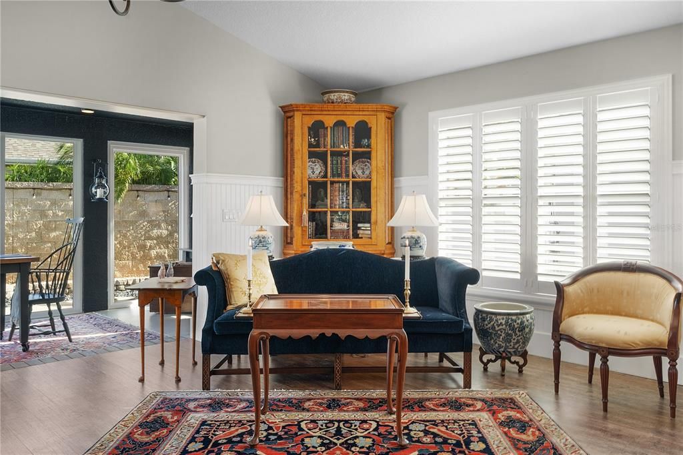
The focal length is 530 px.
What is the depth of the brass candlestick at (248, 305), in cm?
326.4
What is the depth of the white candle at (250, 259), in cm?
319.3
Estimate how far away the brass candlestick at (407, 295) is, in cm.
324.3
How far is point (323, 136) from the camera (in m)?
5.336
